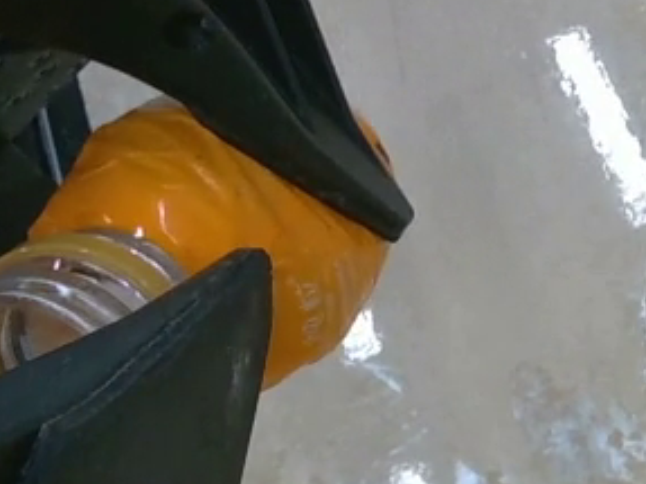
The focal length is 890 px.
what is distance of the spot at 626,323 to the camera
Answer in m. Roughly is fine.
approximately 0.42m
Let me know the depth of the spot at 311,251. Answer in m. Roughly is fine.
approximately 0.18m
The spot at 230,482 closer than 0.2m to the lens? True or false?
true
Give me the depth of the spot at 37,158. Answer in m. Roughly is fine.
approximately 0.55m
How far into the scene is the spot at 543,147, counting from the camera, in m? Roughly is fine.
approximately 0.45m
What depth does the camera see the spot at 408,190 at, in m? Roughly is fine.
approximately 0.47m
